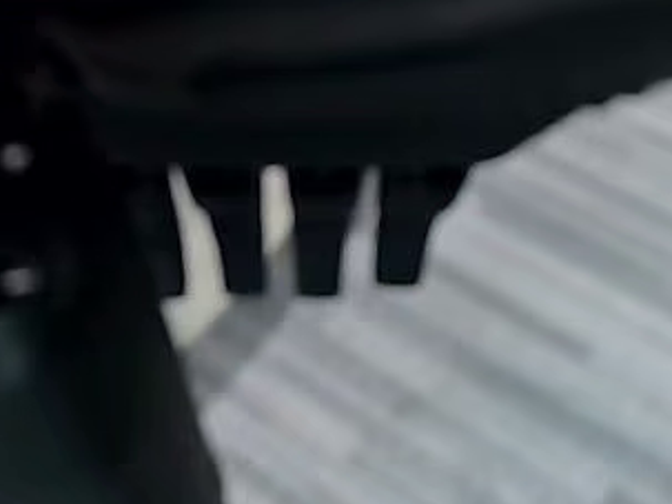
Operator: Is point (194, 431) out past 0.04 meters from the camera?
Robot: yep
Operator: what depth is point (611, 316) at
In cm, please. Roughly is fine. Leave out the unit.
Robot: 78
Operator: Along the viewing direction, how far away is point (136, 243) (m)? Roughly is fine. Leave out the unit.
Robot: 0.07
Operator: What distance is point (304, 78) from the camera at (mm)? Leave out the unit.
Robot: 59
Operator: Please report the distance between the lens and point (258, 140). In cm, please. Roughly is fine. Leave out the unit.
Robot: 7
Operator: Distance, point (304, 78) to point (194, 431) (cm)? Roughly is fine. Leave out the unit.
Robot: 4
